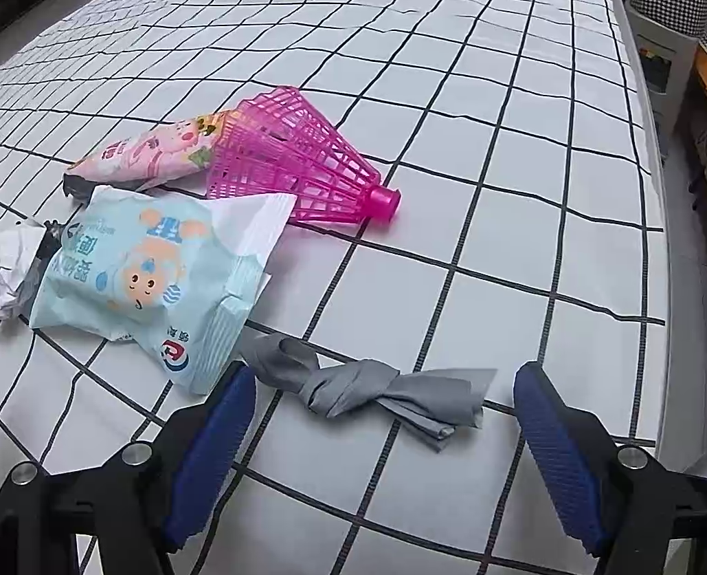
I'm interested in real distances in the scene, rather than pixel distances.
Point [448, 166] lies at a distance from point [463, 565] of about 15.9cm.
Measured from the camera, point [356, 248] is 16.2cm away.
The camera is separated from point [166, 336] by 12.4cm.
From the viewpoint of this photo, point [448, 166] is 18.3cm away.
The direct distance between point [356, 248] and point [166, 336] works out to 7.8cm.
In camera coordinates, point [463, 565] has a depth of 9.8cm.
